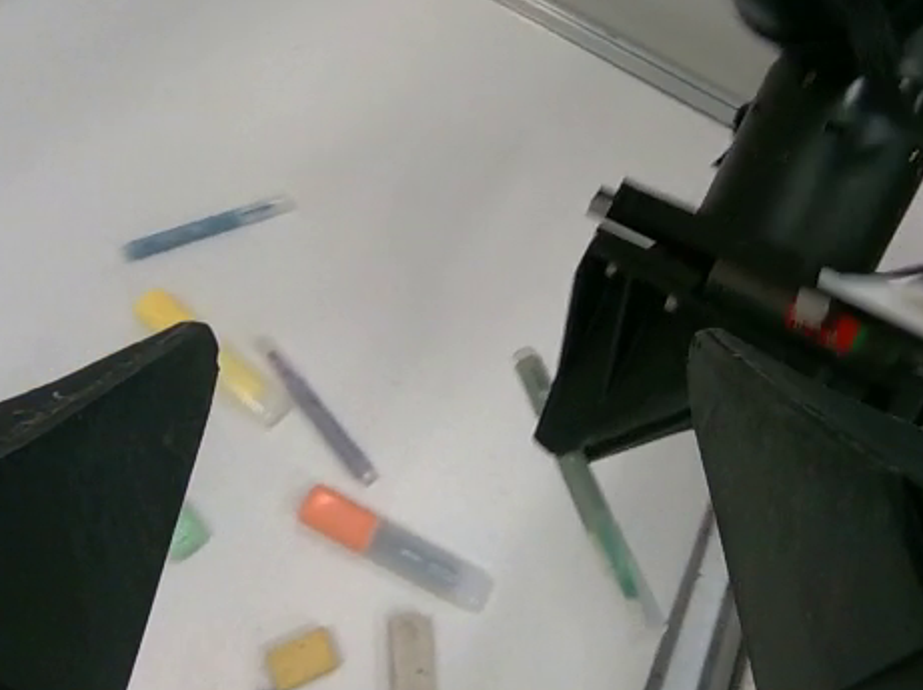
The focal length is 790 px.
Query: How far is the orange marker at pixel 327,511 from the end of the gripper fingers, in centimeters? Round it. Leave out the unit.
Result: 34
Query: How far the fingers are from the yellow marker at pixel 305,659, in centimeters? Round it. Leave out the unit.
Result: 34
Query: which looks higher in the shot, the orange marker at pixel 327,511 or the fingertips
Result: the fingertips
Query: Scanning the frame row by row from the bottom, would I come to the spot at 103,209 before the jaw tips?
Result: no
